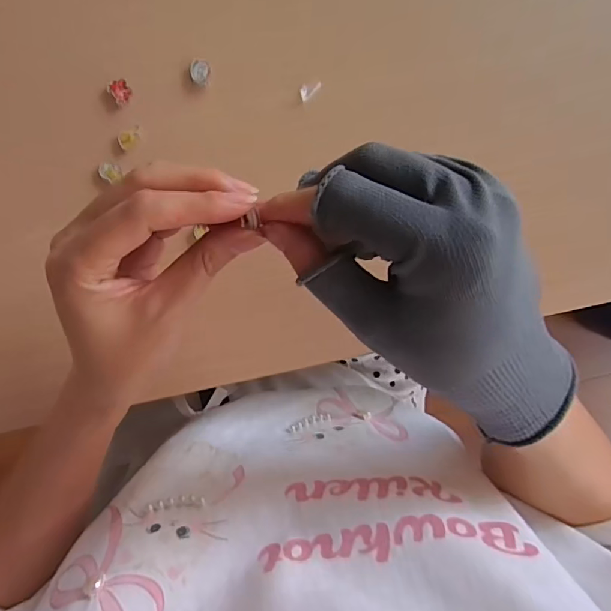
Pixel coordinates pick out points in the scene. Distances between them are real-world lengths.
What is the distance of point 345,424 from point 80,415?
0.178m

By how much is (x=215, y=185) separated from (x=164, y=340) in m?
0.073

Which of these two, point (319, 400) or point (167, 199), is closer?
point (167, 199)

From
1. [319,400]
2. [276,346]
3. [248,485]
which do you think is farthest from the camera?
[319,400]

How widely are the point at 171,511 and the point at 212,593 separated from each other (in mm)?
49

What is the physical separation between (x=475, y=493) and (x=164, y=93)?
0.957 ft

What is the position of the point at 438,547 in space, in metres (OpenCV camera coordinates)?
(0.057, 0.109, 0.232)

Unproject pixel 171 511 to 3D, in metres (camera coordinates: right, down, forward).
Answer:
(-0.074, 0.110, 0.248)

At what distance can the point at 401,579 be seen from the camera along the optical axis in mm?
224

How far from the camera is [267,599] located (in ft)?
0.674

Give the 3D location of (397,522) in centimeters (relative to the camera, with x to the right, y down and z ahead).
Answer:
(4.1, 10.3, 24.1)

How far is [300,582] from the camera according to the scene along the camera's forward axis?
0.706ft

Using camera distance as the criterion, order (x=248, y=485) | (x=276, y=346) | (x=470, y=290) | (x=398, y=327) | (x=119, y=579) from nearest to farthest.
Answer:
(x=470, y=290)
(x=398, y=327)
(x=119, y=579)
(x=248, y=485)
(x=276, y=346)

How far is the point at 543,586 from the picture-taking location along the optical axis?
22.2 centimetres

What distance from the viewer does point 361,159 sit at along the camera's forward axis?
7.09 inches

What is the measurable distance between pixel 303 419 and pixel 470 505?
116 millimetres

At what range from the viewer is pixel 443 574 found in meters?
0.224

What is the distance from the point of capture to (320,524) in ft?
0.801

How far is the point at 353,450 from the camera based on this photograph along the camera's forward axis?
0.997ft

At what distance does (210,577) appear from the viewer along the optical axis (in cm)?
21.9

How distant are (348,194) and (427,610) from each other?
6.98 inches

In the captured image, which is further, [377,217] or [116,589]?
[116,589]

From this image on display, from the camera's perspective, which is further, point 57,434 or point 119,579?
point 57,434
